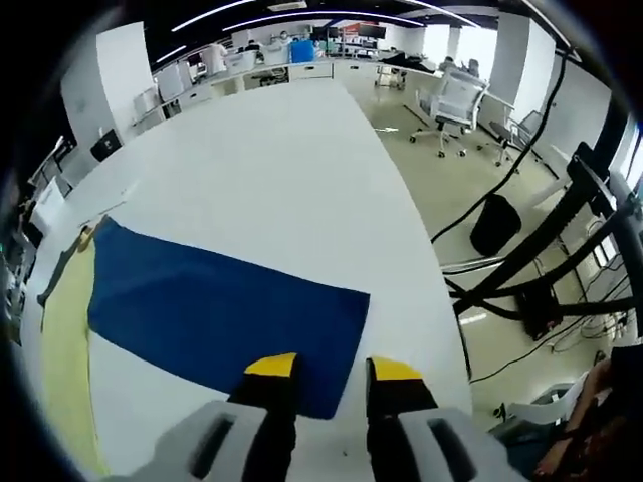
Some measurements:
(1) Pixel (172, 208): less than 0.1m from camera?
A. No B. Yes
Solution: A.
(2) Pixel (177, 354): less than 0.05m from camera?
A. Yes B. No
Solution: B.
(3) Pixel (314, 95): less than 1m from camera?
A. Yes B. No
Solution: A.
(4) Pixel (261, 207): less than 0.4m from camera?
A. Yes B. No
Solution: A.
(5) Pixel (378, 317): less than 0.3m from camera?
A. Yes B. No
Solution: A.
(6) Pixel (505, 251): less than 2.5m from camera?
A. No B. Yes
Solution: B.
